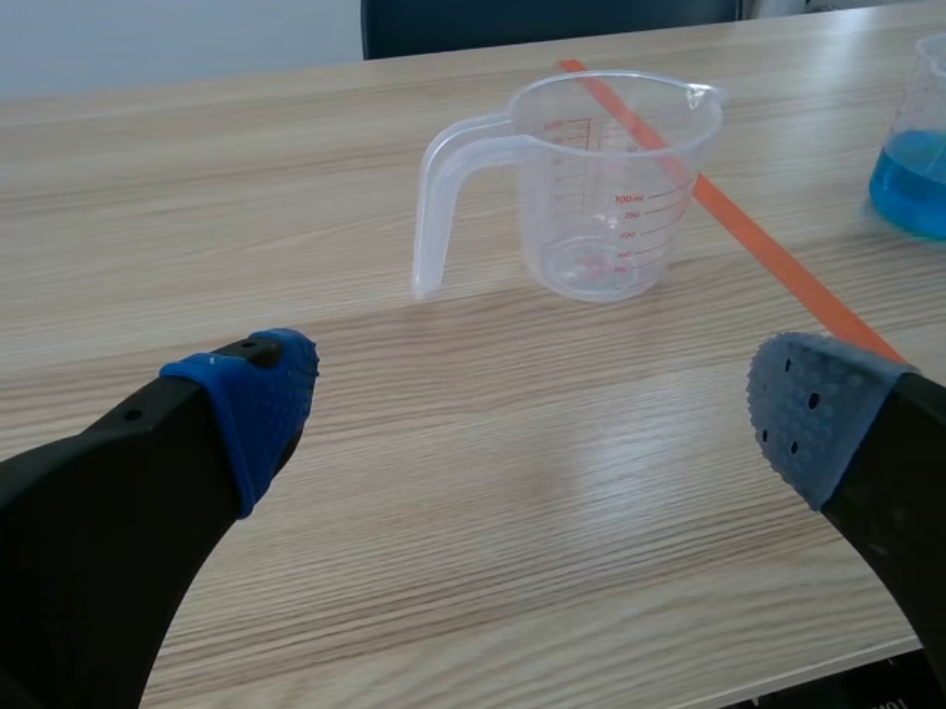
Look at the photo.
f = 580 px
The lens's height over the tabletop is 0.190 m.
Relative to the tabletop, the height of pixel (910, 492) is 0.122 m.
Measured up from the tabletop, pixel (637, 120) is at 0.071 m.
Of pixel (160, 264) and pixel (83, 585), pixel (83, 585) is higher.
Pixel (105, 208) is 0.000 m above the tabletop.
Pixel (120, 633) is 0.119 m above the tabletop.
